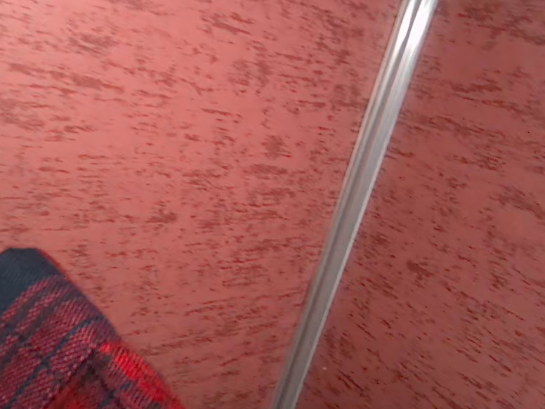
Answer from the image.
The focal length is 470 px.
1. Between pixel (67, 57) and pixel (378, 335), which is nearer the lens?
pixel (67, 57)
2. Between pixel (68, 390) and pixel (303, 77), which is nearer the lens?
pixel (68, 390)
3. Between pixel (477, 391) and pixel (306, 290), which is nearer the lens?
pixel (477, 391)
